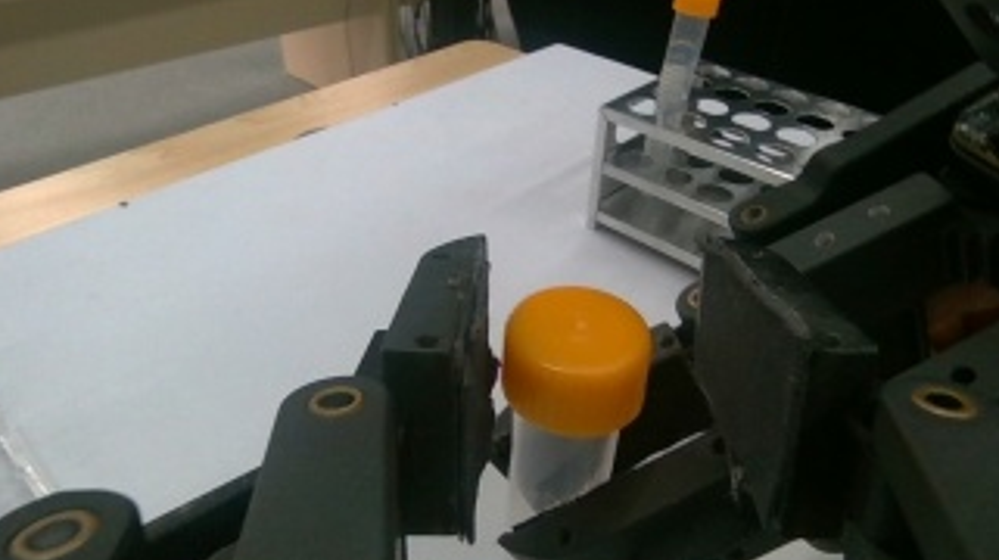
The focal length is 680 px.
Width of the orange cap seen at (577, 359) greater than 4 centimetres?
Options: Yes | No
No
